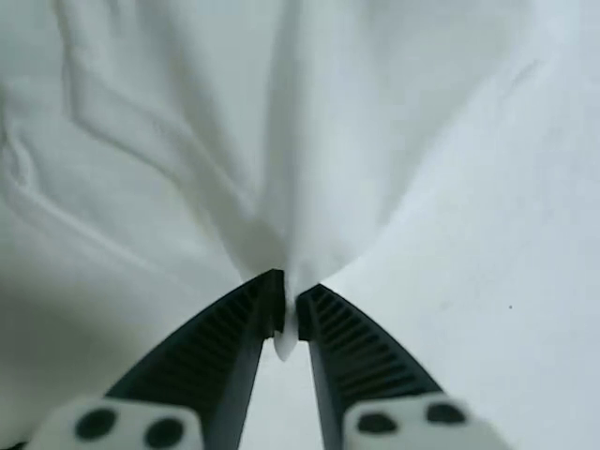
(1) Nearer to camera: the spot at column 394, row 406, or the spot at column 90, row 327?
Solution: the spot at column 394, row 406
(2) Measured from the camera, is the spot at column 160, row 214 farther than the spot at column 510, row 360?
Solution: no
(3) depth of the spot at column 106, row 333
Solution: 6.3 inches
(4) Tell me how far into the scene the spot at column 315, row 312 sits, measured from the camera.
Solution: 4.6 inches
